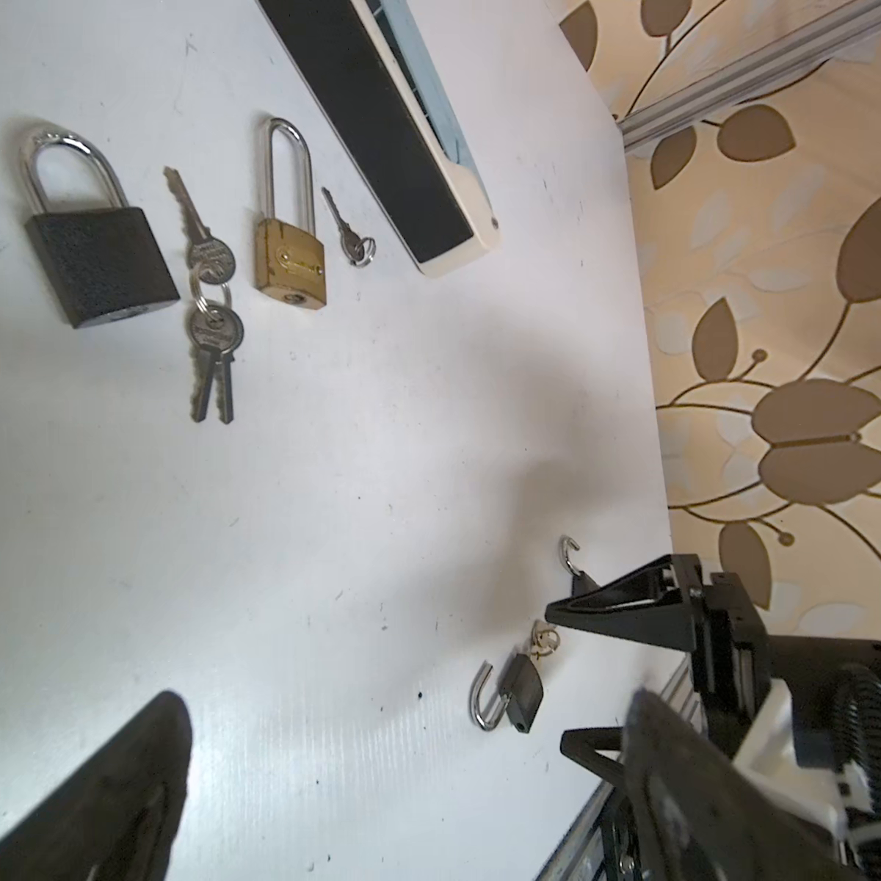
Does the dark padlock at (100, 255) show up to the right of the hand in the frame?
nope

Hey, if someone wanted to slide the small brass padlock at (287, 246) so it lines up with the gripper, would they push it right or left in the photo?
right

